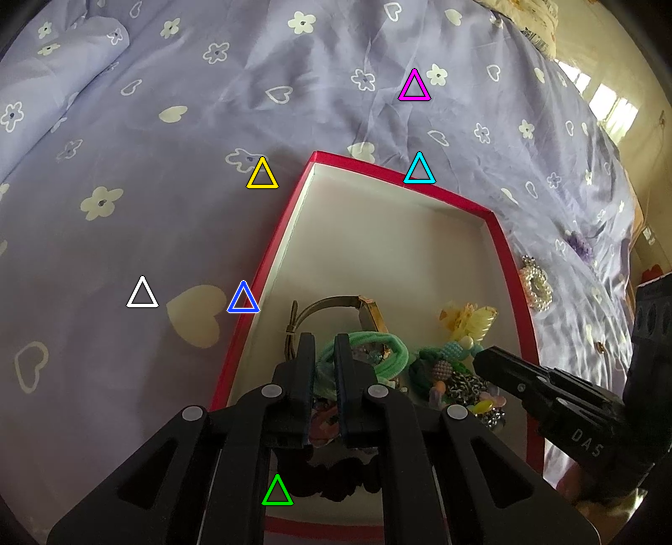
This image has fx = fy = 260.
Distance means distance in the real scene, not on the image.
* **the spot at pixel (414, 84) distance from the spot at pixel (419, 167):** 7.3 inches
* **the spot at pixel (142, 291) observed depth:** 5.2 inches
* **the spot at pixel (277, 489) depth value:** 3.7 inches
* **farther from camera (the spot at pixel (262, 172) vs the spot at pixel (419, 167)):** the spot at pixel (419, 167)
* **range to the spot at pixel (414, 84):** 12.8 inches
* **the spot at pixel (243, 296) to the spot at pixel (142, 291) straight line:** 2.6 inches
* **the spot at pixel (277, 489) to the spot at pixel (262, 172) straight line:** 9.3 inches
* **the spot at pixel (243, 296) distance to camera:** 6.0 inches
